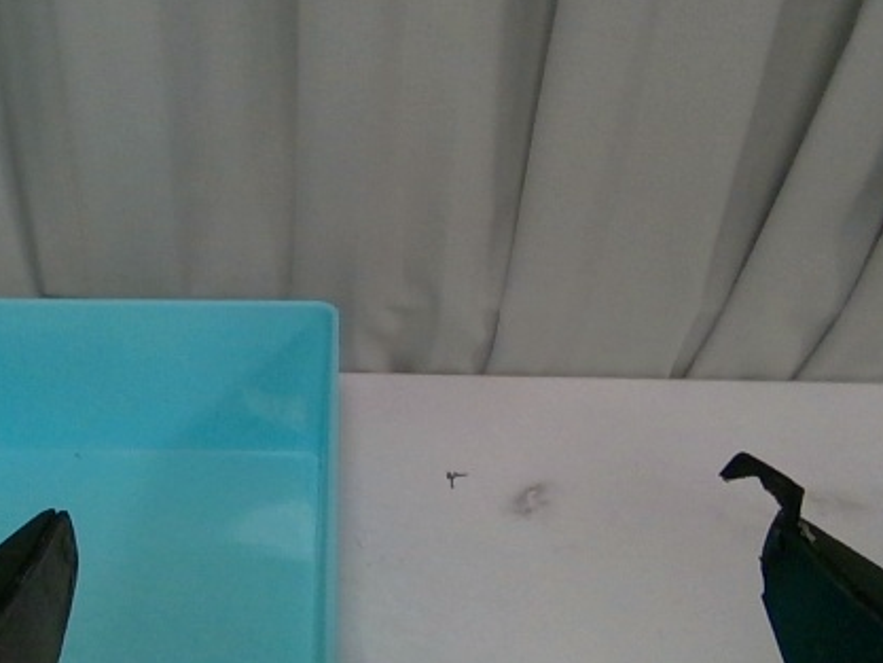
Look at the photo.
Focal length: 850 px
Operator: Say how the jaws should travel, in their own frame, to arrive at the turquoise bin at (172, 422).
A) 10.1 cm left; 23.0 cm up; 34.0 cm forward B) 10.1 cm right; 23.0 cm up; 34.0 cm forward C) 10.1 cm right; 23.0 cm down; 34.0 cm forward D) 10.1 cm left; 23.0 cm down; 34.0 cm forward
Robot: D
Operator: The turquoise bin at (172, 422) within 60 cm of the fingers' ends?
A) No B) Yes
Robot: B
